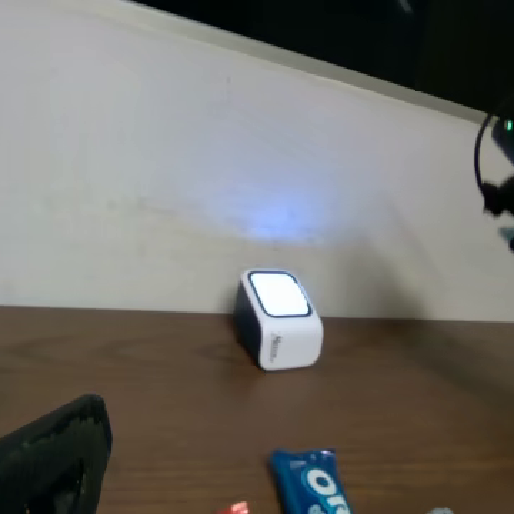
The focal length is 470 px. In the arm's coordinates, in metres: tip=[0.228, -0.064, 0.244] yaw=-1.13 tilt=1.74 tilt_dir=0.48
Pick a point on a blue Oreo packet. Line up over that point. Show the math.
Blue Oreo packet: at (319, 490)
Spot straight below the gripper: below the image
Offset right in the image: about 0.051 m
Offset up in the image: about 0.220 m
Image right, in the arm's axes = (cos(yaw), sin(yaw)) = (cos(-1.13), sin(-1.13)) = (0.427, -0.904)
Image up, in the arm's axes = (-sin(yaw), cos(yaw)) = (0.904, 0.427)
Move = offset right * image right + offset up * image up = 0.051 * (0.427, -0.904) + 0.220 * (0.904, 0.427) = (0.221, 0.048) m
Goal = tip + move = (0.228, -0.064) + (0.221, 0.048) = (0.449, -0.016) m
Distance to move = sqrt(0.221^2 + 0.048^2) = 0.226 m
Already lined up (within 0.02 m)? 0.226 >= 0.02, so no
